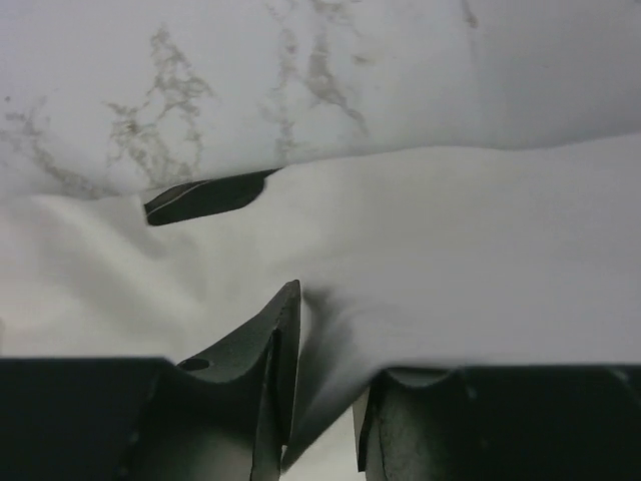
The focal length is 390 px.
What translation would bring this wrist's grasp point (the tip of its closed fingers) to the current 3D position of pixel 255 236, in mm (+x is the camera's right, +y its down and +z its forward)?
(-34, -21, 48)

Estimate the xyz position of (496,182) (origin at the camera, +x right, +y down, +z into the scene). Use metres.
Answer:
(0.073, -0.026, 0.169)

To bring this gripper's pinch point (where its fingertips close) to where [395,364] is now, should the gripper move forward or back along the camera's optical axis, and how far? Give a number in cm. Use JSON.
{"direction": "back", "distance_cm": 7.6}

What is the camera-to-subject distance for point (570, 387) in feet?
0.11

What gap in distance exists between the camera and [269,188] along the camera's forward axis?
0.20 meters

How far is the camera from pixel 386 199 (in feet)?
0.60

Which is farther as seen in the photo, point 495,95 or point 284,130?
point 284,130

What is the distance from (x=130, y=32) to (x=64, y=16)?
45mm

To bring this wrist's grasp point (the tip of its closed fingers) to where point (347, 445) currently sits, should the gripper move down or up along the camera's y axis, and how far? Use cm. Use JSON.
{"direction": "down", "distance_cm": 8.1}

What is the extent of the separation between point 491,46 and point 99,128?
212 mm

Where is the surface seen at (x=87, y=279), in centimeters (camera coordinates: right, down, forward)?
(-12.7, 2.0, 20.6)

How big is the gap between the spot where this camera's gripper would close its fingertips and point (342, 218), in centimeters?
4.8

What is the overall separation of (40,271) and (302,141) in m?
0.16

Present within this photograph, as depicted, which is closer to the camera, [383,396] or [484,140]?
[383,396]

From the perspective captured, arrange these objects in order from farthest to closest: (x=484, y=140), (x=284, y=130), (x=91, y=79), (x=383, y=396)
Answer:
(x=91, y=79) > (x=284, y=130) > (x=484, y=140) > (x=383, y=396)

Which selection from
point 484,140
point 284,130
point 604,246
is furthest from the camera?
point 284,130

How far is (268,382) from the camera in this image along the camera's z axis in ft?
0.27

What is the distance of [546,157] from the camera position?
6.47 inches

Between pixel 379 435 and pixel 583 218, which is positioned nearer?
pixel 379 435

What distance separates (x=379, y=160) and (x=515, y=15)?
0.09 meters

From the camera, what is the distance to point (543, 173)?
0.16 metres

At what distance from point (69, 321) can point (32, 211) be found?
0.06 metres

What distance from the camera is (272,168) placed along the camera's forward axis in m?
0.20

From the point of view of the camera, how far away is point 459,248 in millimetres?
171

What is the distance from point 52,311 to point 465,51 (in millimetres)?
246

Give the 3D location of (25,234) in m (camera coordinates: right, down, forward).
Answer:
(-0.164, -0.004, 0.212)

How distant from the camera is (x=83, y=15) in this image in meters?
0.22
